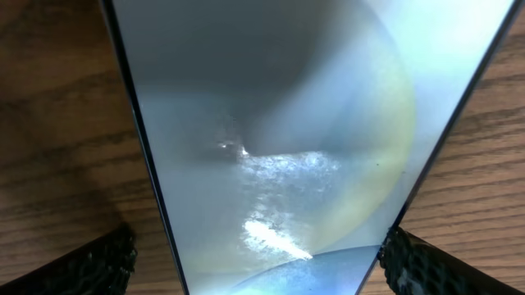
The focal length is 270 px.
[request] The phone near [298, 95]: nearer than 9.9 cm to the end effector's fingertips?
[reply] Yep
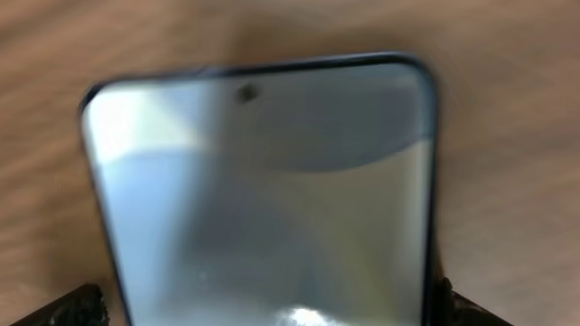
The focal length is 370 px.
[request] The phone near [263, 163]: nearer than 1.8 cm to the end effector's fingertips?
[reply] Nope
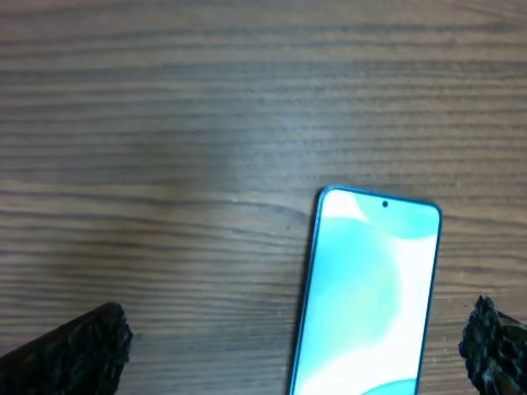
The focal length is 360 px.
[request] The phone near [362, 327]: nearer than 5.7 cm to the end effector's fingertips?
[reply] Nope
